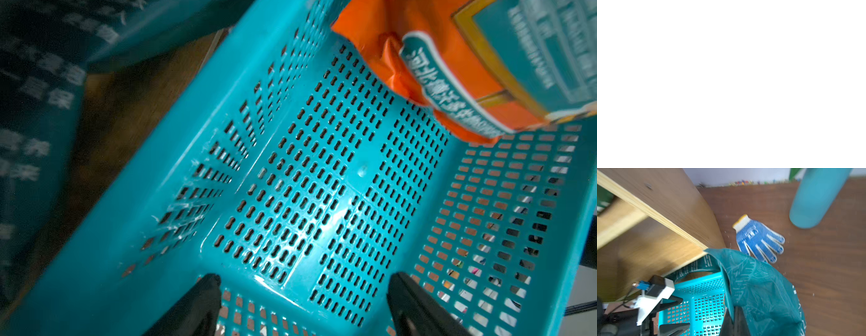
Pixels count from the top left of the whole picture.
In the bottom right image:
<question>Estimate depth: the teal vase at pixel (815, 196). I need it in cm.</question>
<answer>Its depth is about 26.1 centimetres.</answer>
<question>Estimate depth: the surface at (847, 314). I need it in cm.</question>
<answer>Its depth is about 27.9 centimetres.</answer>
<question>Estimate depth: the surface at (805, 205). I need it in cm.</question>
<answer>Its depth is about 29.6 centimetres.</answer>
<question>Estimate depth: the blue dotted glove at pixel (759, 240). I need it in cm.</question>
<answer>Its depth is about 40.5 centimetres.</answer>
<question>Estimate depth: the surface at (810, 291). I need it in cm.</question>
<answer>Its depth is about 31.6 centimetres.</answer>
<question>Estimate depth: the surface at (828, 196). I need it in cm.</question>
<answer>Its depth is about 25.6 centimetres.</answer>
